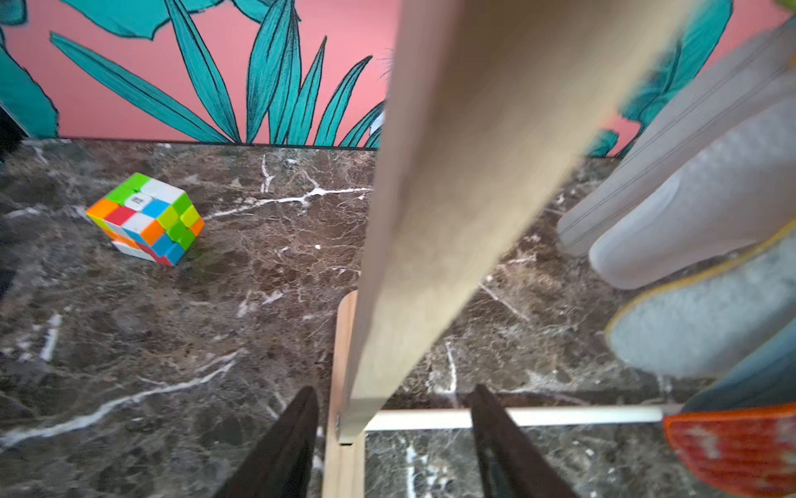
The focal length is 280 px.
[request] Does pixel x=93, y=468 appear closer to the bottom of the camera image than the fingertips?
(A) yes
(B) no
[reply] (A) yes
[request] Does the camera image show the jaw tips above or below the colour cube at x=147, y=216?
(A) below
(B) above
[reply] (A) below
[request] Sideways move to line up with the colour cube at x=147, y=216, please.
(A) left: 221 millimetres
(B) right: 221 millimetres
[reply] (A) left: 221 millimetres
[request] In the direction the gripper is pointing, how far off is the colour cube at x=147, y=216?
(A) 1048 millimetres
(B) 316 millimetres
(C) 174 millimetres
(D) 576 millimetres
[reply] (C) 174 millimetres
